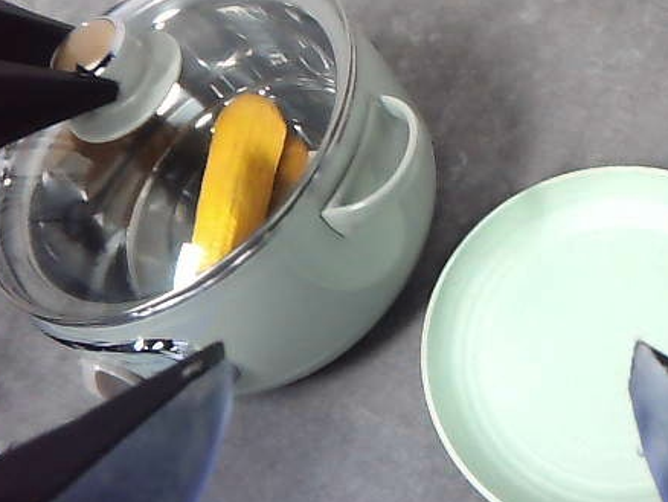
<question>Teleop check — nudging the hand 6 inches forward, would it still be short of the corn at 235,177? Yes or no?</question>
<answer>Yes.</answer>
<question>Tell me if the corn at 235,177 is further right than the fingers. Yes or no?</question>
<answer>No.</answer>
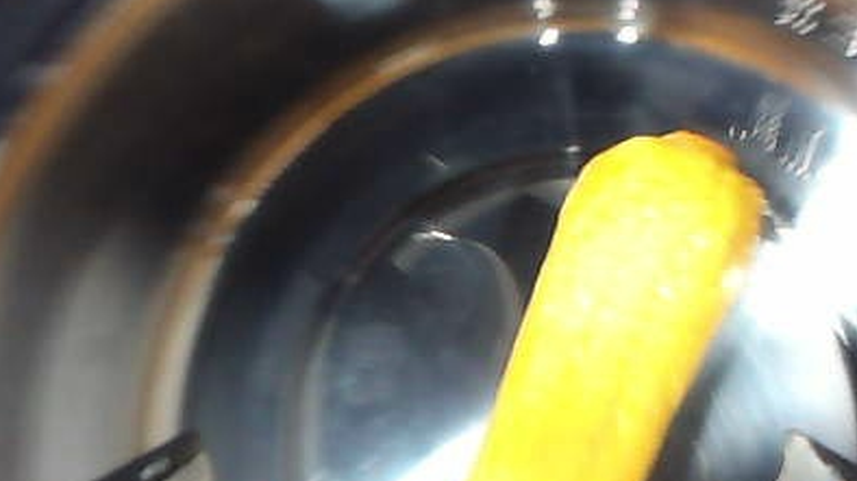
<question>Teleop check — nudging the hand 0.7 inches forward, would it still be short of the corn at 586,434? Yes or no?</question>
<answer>Yes.</answer>
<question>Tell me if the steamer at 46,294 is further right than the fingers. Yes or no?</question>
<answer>No.</answer>
